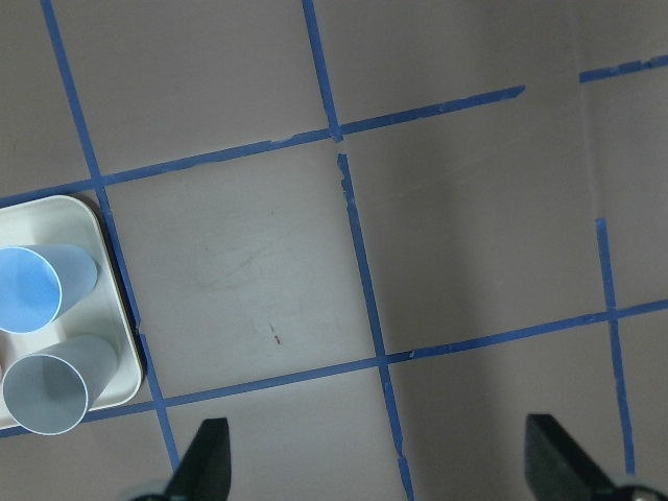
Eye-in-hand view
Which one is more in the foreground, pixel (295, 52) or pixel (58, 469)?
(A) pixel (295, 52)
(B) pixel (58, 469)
(A) pixel (295, 52)

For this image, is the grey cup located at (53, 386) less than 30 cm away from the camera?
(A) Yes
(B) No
(B) No

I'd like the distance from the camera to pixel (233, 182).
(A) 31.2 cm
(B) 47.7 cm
(B) 47.7 cm

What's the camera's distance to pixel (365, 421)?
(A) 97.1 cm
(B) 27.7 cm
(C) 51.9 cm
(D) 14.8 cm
(C) 51.9 cm

